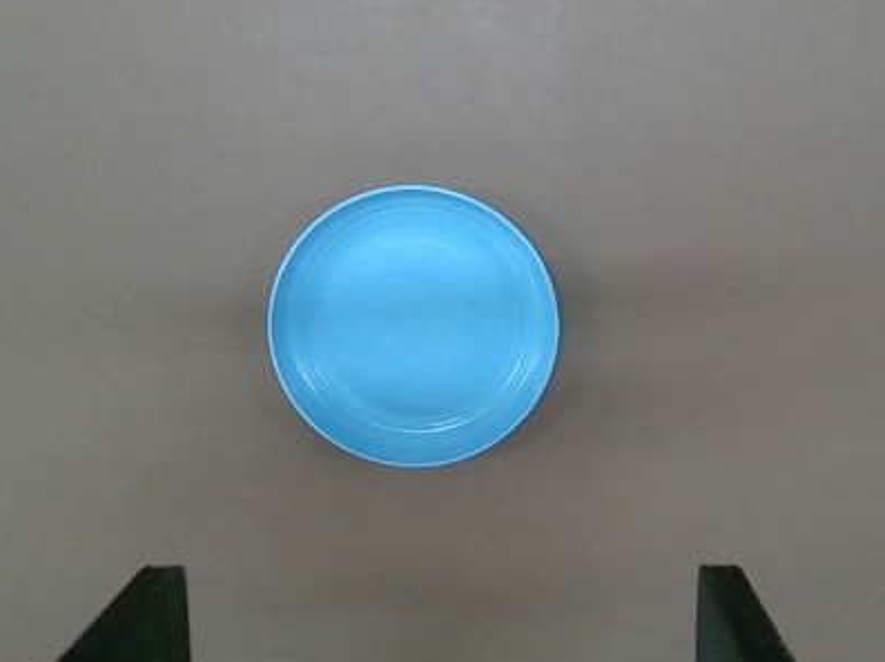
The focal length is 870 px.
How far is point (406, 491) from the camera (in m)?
0.636
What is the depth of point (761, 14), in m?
0.585
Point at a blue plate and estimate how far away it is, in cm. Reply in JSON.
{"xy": [415, 326], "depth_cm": 60.9}
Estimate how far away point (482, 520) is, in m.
0.641
